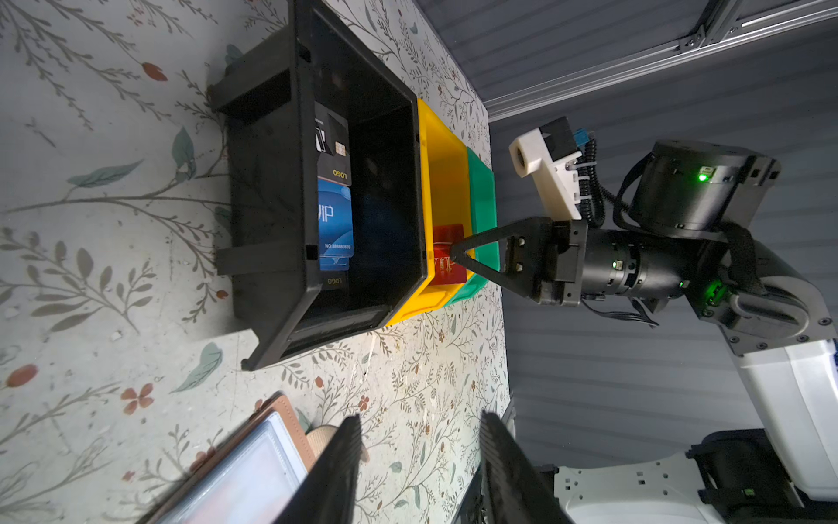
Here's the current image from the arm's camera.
[request] In the gripper's camera frame: up or down to point at the blue VIP card at (x=333, y=195)?
[reply] up
[request] Tell me the along-axis distance from the gripper's tips to the black bin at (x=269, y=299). Answer in centimeters.
[reply] 6.5
[request] Where does the black bin sit laterally compared with the fingertips? Answer in centimeters. Count right as positive.
[reply] -7.7
[request] Looking at the gripper, is the blue VIP card at (x=333, y=195) off to its left or its right?
[reply] left
[request] How far is the blue VIP card at (x=333, y=195) beyond where the jaws currently end, along the gripper axis? Answer in centimeters.
[reply] 16.3
